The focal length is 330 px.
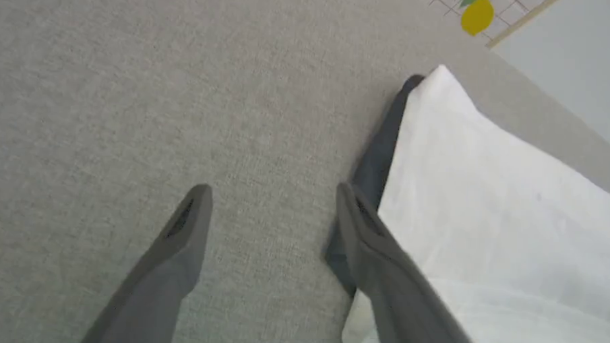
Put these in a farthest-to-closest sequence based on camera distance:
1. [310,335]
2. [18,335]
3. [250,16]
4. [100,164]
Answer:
1. [250,16]
2. [310,335]
3. [100,164]
4. [18,335]

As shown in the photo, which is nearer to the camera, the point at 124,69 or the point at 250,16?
the point at 124,69

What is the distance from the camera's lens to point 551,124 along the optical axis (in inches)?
13.52

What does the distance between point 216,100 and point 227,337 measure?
114mm

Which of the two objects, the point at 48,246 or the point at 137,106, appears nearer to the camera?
the point at 48,246

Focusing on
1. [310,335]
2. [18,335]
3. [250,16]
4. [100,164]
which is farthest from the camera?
[250,16]

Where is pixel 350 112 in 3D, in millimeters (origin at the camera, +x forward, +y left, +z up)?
(211, -28, 37)

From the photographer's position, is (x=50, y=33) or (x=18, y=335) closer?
(x=18, y=335)

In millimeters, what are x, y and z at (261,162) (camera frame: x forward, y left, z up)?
(164, 22, 5)

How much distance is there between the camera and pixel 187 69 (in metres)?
0.172

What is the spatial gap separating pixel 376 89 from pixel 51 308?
21.5 centimetres

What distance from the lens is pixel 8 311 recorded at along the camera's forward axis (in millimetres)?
106

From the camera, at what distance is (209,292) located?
14.2 cm

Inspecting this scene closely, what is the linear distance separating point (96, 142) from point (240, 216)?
0.074m

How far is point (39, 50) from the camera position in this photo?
14.0cm

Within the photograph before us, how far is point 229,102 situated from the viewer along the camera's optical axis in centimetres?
17.2

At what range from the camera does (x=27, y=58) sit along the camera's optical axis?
5.35 inches

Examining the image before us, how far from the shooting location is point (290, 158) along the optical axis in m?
0.174

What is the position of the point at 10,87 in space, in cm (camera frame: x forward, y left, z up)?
(12.9, 13.0, 3.7)

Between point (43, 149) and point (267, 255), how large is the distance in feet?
0.362

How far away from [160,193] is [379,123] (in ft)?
0.463

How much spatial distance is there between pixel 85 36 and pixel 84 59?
0.015 meters

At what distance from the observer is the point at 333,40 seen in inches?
9.20
